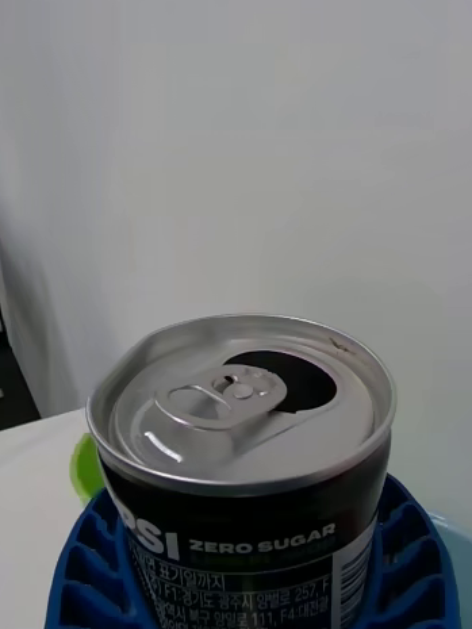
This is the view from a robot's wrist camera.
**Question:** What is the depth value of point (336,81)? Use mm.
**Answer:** roughly 304 millimeters

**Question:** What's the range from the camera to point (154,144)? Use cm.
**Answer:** roughly 57.0 centimeters

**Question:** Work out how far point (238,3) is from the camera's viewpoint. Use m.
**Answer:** roughly 0.375 meters

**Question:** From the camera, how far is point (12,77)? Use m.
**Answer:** roughly 1.277 meters

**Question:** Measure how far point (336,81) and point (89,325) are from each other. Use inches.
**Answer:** roughly 33.6 inches

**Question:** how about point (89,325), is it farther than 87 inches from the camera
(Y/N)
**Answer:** N

